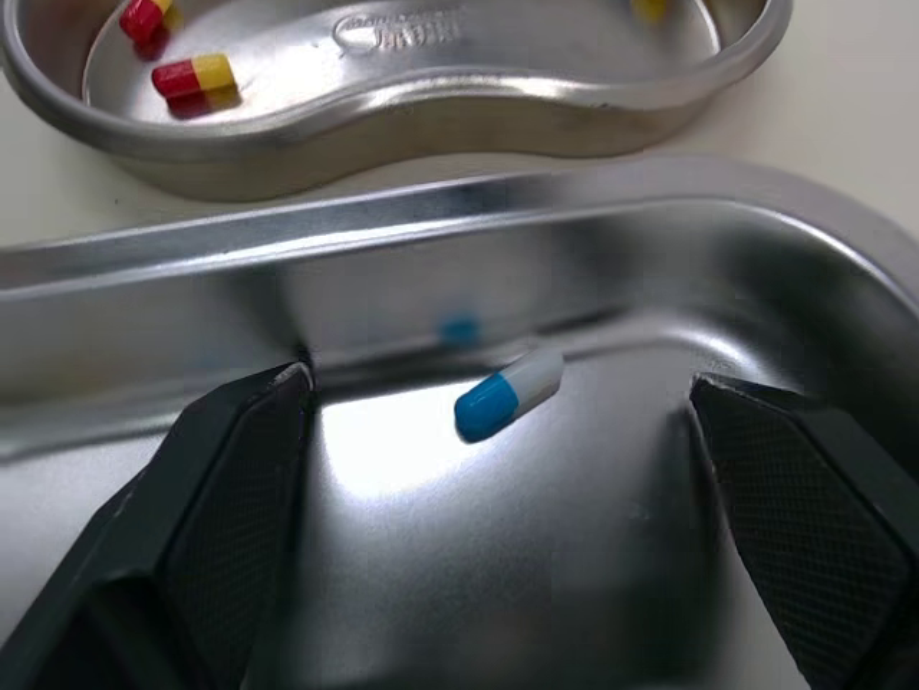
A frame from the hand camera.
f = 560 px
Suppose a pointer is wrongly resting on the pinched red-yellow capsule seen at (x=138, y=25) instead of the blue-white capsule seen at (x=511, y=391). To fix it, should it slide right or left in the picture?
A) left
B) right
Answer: B
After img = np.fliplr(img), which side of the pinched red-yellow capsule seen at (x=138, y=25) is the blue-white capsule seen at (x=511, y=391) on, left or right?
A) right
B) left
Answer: B
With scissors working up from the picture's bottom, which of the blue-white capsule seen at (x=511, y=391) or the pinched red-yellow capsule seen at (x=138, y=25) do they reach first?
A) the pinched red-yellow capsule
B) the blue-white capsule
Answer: B
